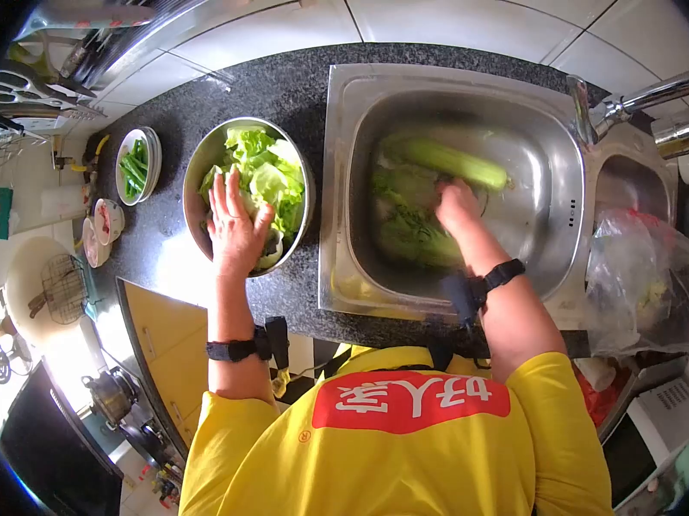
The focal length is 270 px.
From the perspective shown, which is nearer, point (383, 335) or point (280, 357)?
point (280, 357)

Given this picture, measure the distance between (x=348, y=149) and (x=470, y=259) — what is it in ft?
0.77

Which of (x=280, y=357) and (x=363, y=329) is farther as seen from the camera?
(x=363, y=329)

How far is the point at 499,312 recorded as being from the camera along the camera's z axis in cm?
27.6

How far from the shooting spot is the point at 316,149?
14.81 inches

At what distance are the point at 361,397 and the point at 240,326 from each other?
17.5 cm

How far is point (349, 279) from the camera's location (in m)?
0.41

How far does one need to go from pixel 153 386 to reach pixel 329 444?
104.0 cm

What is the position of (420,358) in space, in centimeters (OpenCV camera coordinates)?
(10.0, 13.5, 32.8)

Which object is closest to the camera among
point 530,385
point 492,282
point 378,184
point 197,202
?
point 530,385

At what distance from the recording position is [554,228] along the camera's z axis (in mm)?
370

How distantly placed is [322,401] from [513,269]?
273 millimetres

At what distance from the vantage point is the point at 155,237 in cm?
52.9

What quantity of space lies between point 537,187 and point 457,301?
0.31 m

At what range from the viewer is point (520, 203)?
42.2cm

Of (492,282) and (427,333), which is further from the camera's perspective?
(427,333)

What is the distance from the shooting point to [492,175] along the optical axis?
0.42 metres

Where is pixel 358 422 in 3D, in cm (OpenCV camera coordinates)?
(1.1, 14.7, 20.4)

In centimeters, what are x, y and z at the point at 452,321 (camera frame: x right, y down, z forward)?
(17.3, 10.2, 39.2)

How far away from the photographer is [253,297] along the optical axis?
474 mm

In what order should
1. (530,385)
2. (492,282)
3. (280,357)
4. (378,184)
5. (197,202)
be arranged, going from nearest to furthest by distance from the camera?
(530,385), (492,282), (280,357), (197,202), (378,184)

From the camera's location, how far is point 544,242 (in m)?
0.40

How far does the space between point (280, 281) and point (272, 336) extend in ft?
0.44
